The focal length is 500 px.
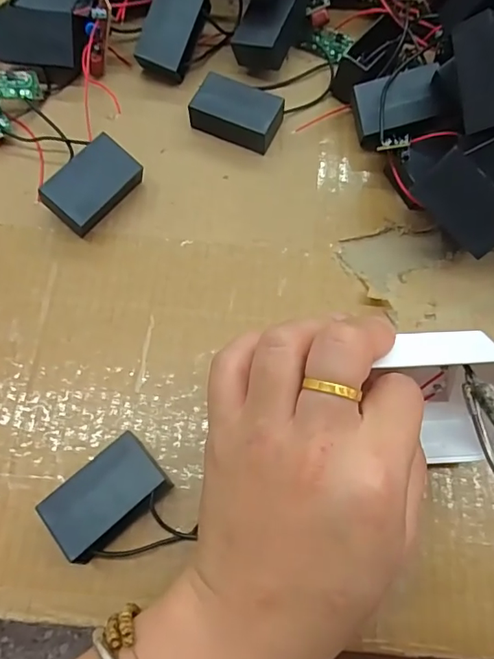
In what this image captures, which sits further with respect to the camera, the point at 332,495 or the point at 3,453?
the point at 3,453

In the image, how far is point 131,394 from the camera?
0.24 m

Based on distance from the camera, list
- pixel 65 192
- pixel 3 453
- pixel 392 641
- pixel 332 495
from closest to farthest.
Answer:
1. pixel 332 495
2. pixel 392 641
3. pixel 3 453
4. pixel 65 192

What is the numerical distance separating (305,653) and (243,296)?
0.512 ft

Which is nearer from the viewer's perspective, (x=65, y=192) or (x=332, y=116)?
(x=65, y=192)

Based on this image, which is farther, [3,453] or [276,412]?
[3,453]

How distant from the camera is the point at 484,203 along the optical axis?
231mm

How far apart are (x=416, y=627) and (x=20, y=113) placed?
332 mm

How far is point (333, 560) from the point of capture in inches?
6.04

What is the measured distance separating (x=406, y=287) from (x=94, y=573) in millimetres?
200

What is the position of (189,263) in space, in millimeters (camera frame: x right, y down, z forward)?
(-30, -35, 263)

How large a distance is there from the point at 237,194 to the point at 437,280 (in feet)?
0.39

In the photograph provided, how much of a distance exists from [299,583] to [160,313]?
14.3 cm

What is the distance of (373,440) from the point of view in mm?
159

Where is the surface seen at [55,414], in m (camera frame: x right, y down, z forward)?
(-0.089, 0.039, 0.231)

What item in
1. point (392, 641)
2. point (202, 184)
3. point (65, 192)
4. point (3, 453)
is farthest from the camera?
point (202, 184)

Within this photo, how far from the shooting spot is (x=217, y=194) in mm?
278

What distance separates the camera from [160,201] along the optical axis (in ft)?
0.91

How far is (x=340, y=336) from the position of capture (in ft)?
0.52

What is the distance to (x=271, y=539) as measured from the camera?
0.522 ft

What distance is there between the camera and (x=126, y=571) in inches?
8.32

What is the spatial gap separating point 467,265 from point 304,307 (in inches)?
3.58

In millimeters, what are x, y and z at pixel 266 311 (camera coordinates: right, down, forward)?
(10, -9, 253)
